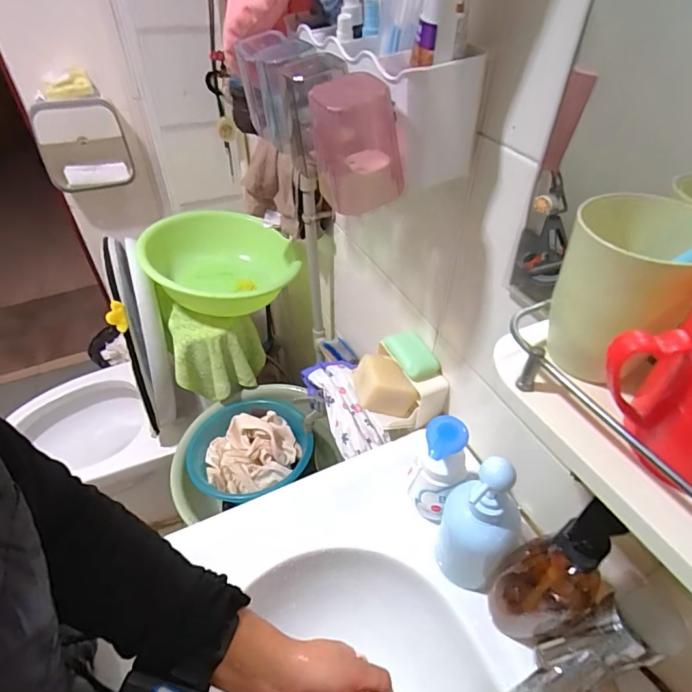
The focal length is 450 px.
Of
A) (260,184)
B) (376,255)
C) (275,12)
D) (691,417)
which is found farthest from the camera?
(260,184)

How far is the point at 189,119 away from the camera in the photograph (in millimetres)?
1115

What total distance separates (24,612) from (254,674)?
8.35 inches

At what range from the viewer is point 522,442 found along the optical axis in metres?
0.677

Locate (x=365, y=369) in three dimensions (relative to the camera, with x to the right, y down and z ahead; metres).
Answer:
(0.028, 0.033, 0.618)

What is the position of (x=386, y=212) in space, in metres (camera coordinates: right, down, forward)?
(0.056, -0.188, 0.624)

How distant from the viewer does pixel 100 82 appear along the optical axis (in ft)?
3.850

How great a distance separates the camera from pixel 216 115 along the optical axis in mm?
1116

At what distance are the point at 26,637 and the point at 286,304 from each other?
125.4 cm

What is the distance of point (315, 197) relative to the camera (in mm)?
759

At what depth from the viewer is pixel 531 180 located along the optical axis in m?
0.368

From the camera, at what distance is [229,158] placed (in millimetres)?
1187

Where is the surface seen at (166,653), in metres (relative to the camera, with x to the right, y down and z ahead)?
(-0.136, 0.234, 0.339)

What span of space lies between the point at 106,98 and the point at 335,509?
4.127 feet

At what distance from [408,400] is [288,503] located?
0.688ft

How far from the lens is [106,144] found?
123.6 centimetres

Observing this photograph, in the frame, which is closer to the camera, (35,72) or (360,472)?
(360,472)

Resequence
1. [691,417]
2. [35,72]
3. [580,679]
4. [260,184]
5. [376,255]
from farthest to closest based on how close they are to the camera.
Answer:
1. [35,72]
2. [260,184]
3. [376,255]
4. [580,679]
5. [691,417]

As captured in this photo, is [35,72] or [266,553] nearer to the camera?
[266,553]

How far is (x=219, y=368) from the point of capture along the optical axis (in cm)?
94.4

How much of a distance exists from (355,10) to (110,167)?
1063 millimetres

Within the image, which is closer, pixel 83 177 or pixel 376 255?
pixel 376 255

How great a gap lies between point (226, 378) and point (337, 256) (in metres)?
0.360
